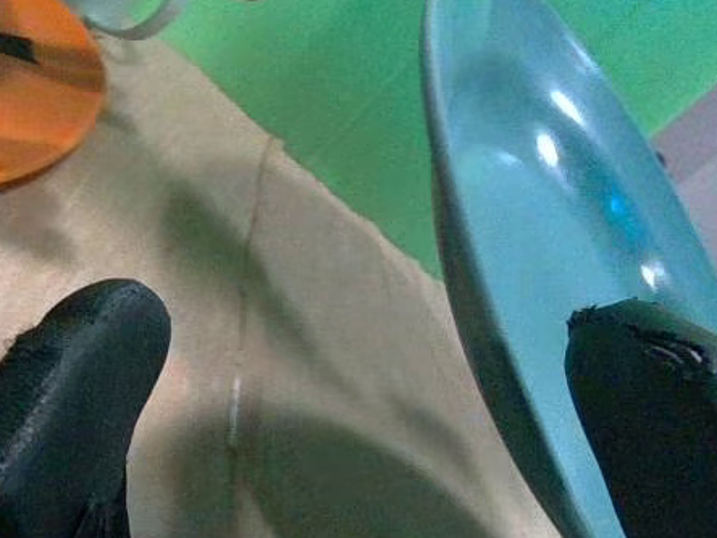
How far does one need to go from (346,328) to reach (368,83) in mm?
184

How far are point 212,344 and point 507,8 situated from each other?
6.25 inches

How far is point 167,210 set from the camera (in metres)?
0.277

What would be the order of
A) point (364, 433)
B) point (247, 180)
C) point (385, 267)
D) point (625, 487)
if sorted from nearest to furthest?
point (625, 487)
point (364, 433)
point (247, 180)
point (385, 267)

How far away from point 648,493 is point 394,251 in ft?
1.381

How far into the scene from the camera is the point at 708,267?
11.40 inches

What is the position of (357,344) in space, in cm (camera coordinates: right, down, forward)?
(-0.1, 4.0, 34.3)

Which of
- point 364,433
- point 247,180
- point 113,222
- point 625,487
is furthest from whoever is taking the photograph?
point 247,180

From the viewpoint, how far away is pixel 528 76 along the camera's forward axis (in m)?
0.252

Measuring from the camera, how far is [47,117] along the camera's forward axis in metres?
0.231

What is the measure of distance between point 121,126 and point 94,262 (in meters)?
0.101

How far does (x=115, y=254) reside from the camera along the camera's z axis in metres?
0.226

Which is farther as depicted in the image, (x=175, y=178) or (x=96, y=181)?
(x=175, y=178)

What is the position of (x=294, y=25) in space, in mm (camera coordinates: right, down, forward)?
(-41, -155, 418)

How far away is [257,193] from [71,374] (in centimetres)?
31.0

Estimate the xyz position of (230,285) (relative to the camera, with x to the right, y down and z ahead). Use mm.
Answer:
(-55, 7, 279)

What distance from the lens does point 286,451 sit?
0.766 ft

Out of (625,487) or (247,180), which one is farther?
(247,180)

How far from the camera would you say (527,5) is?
0.241 m

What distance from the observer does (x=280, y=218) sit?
37.3 centimetres

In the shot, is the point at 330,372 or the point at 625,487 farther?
the point at 330,372

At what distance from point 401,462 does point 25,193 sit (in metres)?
0.192

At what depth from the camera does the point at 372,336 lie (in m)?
0.365
